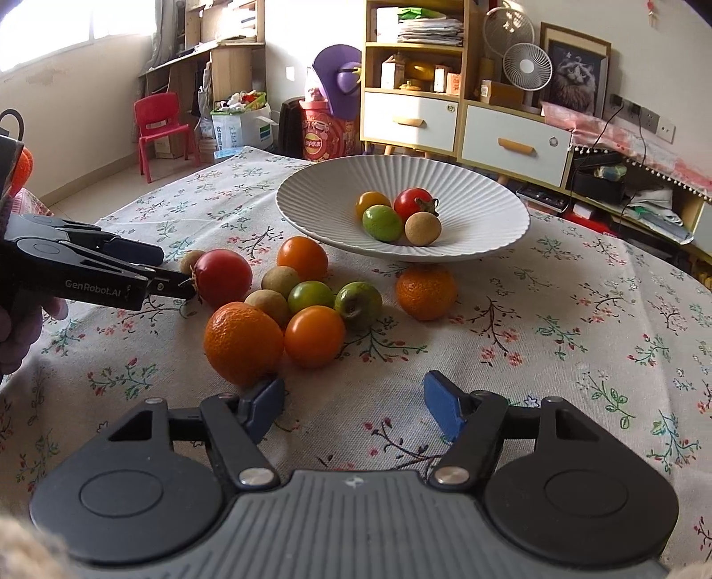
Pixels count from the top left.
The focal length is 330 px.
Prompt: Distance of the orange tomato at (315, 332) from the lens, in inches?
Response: 6.4

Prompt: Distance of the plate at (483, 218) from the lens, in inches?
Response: 10.3

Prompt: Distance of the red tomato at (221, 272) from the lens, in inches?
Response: 7.8

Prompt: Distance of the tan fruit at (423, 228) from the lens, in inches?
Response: 9.3

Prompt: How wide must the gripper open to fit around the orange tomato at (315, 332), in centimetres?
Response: 3.3

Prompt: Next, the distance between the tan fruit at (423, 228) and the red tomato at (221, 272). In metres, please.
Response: 0.146

